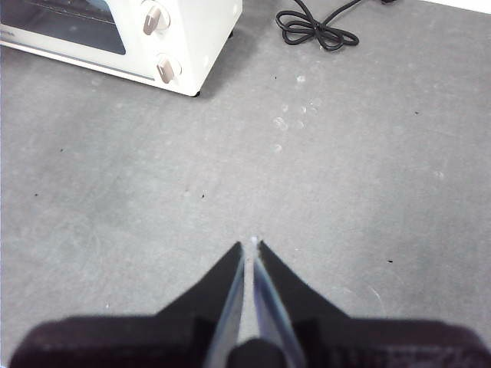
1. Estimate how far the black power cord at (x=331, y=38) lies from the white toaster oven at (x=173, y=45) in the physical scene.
about 0.294 m
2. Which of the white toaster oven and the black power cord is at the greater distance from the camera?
the black power cord
